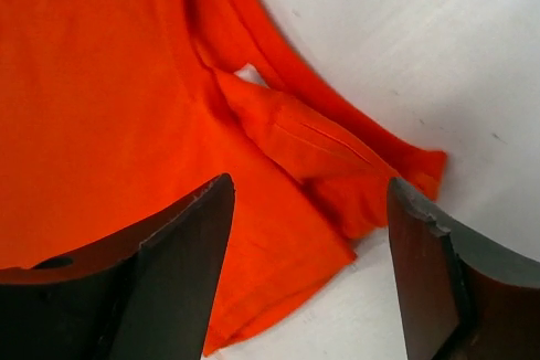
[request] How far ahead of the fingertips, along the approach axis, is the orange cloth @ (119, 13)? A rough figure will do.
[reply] 15 cm.
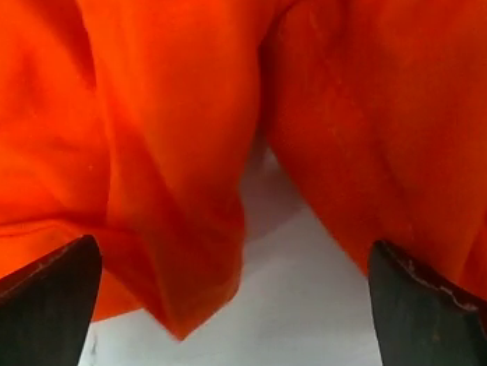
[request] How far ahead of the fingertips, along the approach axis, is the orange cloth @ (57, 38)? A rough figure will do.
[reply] 5 cm.
